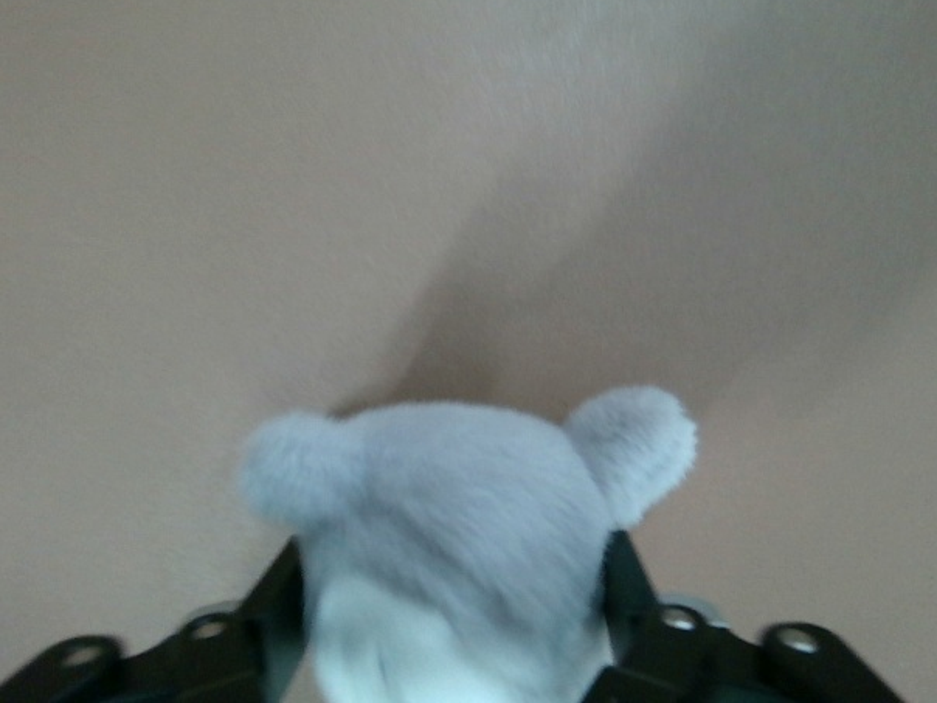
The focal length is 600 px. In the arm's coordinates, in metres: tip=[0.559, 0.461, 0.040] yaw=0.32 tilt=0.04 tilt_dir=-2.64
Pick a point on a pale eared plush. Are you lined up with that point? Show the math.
Pale eared plush: pixel (467, 534)
Spot straight below the gripper: (460, 551)
Offset right in the picture ≈ 0.006 m
Offset up in the picture ≈ 0.020 m
Picture right, in the arm's axes = (cos(yaw), sin(yaw)) = (cos(0.32), sin(0.32)) = (0.949, 0.315)
Picture up, in the arm's axes = (-sin(yaw), cos(yaw)) = (-0.315, 0.949)
Move = offset right × picture right + offset up × picture up = 0.006 × (0.949, 0.315) + 0.020 × (-0.315, 0.949) = (-0.001, 0.021) m
Target = tip + move = (0.559, 0.461) + (-0.001, 0.021) = (0.558, 0.482) m
Distance to move = √((-0.001)² + 0.021²) = 0.021 m
Lined up (within 0.02 m)? 0.021 ≥ 0.02, so no
